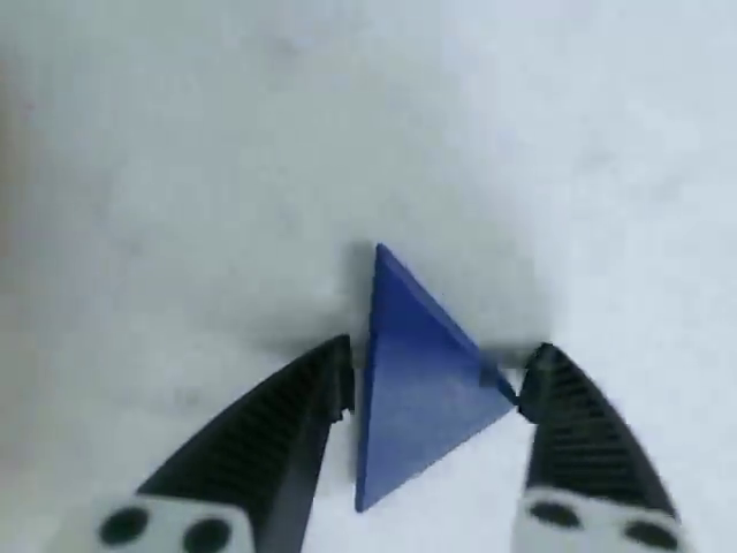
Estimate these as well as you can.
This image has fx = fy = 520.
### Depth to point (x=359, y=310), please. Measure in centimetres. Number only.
11.3

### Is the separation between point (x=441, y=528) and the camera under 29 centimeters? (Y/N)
Y

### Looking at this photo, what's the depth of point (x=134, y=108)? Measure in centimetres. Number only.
9.6

